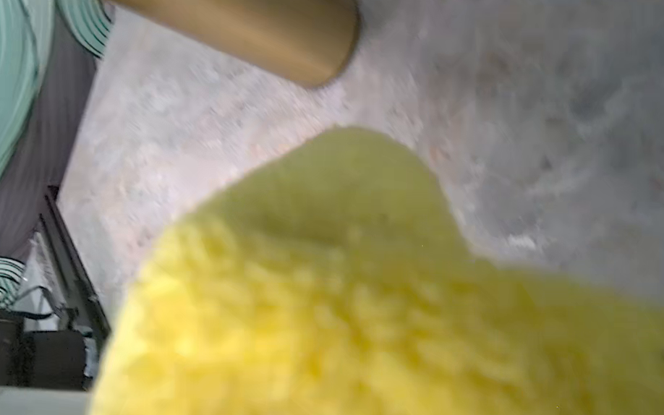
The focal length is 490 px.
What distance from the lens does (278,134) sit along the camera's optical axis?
0.341 m

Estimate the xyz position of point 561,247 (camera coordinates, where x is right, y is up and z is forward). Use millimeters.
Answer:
(93, -15, 213)

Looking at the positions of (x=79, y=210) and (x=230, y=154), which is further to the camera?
(x=79, y=210)

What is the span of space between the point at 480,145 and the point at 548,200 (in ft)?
0.132

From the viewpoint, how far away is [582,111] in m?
0.215

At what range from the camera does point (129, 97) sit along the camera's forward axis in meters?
0.518

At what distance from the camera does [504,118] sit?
236 millimetres

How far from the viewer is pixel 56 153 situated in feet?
2.253

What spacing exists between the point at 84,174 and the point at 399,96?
45.9 cm

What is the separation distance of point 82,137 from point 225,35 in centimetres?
44.1

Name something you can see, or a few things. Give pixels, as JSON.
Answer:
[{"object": "cloth", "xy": [473, 411]}]

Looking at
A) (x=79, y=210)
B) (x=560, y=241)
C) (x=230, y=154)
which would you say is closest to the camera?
(x=560, y=241)

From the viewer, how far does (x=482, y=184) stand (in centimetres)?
23.8

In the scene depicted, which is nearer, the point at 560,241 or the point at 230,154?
the point at 560,241

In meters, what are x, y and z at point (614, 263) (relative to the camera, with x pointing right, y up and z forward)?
(0.106, -0.020, 0.200)

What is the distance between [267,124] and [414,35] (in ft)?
0.398

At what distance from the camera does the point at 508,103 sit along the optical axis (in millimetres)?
236

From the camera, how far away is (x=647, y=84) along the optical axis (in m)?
0.202
